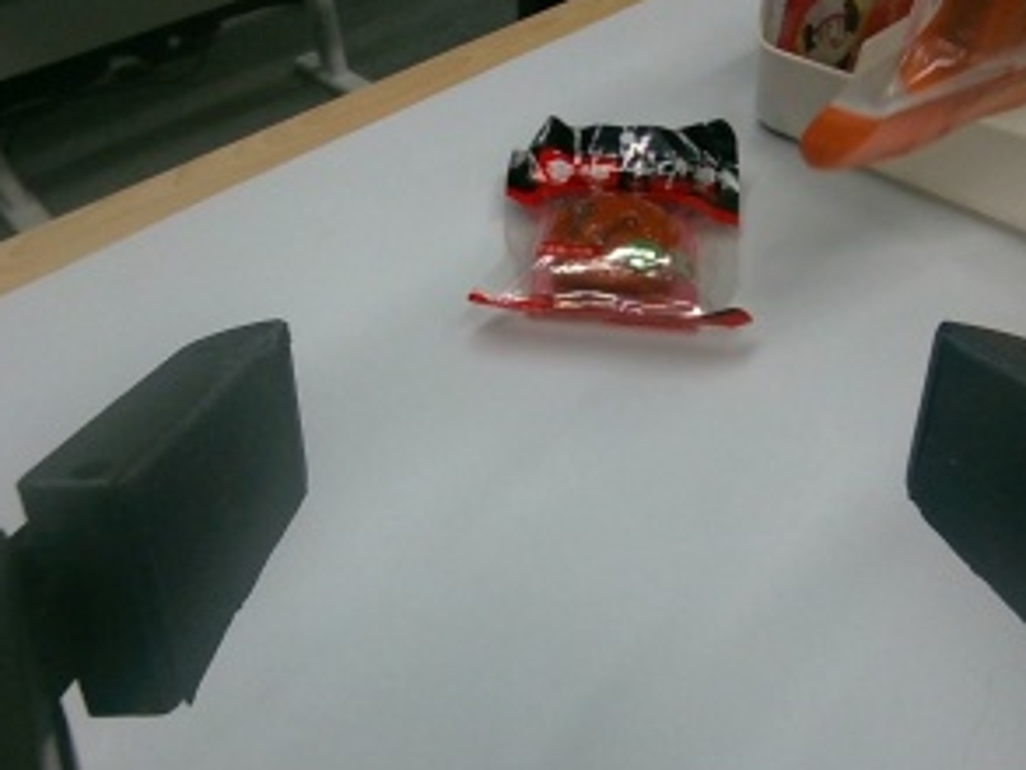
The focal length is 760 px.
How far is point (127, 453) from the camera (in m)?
0.067
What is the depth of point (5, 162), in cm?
143.3
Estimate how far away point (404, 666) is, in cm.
23.0
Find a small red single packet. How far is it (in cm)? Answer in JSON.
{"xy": [618, 236], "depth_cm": 33.7}
